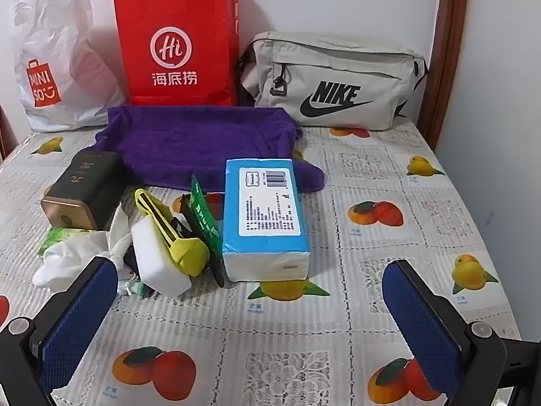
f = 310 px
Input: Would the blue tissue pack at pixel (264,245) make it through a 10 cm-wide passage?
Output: Yes.
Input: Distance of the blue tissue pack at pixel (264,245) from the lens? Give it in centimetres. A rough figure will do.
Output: 31
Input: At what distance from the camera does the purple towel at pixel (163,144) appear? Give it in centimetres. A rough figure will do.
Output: 56
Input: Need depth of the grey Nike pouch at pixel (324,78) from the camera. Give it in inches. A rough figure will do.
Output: 22
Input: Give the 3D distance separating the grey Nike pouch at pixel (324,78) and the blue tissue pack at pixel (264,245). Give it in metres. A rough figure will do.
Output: 0.38
